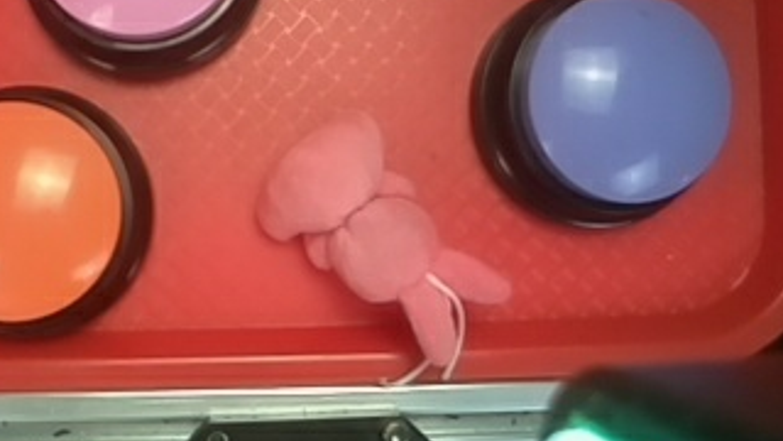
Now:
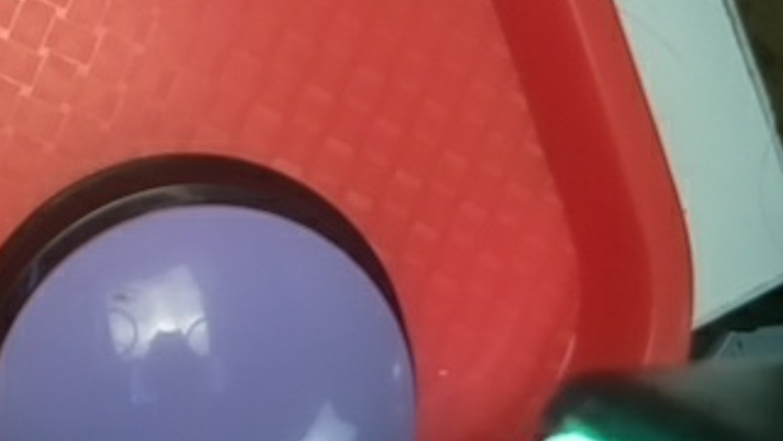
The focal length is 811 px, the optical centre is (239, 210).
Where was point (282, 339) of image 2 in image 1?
[622, 171]
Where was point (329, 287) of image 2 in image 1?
[651, 157]
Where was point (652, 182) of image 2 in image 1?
out of view
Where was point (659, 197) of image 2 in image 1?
out of view
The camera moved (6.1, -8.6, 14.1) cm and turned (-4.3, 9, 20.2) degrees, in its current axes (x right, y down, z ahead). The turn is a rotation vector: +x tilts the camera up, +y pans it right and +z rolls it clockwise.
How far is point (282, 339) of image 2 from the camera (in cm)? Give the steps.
Same point in image 1: (622, 171)
Lens distortion: small
Without the rotation = (622, 171) rotated by (4.3, -9, -20.2) degrees = (437, 12)
Shift in y = 12 - 339 = -327 px
Pixels from centre = 12 - 210 = -198 px
Depth = (focal length * move down - pixels from centre * move ahead) / shift = (811 * (-8.6) - (-198) * 14.1) / (-327) = (-6974.6 - (-2791.8)) / (-327) = -4182.8 / (-327) = 12.8 cm
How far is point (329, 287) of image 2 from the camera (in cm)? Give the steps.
Same point in image 1: (651, 157)
Lens distortion: small
Without the rotation = (651, 157) rotated by (4.3, -9, -20.2) degrees = (457, -10)
Shift in y = -10 - 287 = -297 px
Pixels from centre = -10 - 210 = -220 px
Depth = (focal length * move down - pixels from centre * move ahead) / shift = (811 * (-8.6) - (-220) * 14.1) / (-297) = (-6974.6 - (-3102)) / (-297) = -3872.6 / (-297) = 13.0 cm
